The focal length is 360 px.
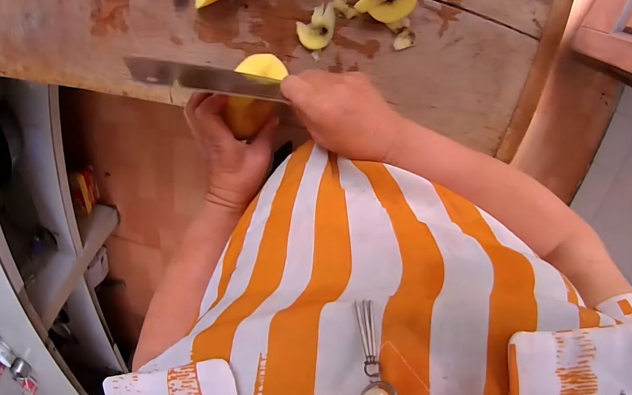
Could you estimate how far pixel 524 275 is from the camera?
0.153 meters

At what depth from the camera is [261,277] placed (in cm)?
20.6

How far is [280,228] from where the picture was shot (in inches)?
9.71

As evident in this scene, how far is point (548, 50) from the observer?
35.5 centimetres

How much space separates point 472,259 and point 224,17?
1.169 ft

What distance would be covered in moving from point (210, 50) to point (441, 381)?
0.396m

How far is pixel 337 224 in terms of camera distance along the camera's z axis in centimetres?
23.3

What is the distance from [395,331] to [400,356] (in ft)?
0.038

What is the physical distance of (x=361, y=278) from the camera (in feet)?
0.597

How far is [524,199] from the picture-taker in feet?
0.862

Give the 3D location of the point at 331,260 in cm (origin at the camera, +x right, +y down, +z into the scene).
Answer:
(0.9, 3.6, 20.2)

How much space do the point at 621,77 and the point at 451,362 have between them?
1.068m

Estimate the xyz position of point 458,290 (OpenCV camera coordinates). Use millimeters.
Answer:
(63, 43, 148)

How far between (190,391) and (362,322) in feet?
0.279

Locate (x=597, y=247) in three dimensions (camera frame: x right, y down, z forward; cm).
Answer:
(23.7, 4.9, 23.0)

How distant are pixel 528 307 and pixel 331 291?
0.312 feet

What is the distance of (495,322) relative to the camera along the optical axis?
0.129m

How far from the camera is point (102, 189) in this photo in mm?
1343
